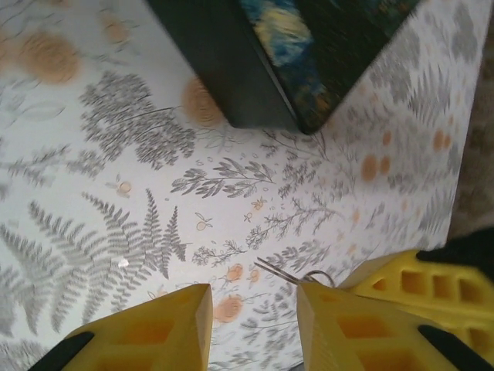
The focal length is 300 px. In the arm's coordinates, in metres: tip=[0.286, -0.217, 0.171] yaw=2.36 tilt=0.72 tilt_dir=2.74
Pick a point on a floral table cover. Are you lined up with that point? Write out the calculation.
Floral table cover: at (136, 199)
Going straight down, the gripper lands at: (115, 200)
Gap right in the image ≈ 0.014 m
Gap up in the image ≈ -0.001 m
Image right, in the arm's axes = (cos(yaw), sin(yaw)) = (cos(2.36), sin(2.36)) = (-0.710, 0.704)
Image up, in the arm's axes = (-sin(yaw), cos(yaw)) = (-0.704, -0.710)
Move = gap right * image right + gap up * image up = 0.014 * (-0.710, 0.704) + (-0.001) * (-0.704, -0.710) = (-0.009, 0.011) m
Target = tip + move = (0.286, -0.217) + (-0.009, 0.011) = (0.277, -0.206) m
Length of the move = sqrt((-0.009)^2 + 0.011^2) = 0.014 m
Lined up (within 0.02 m)? 0.014 < 0.02, so yes
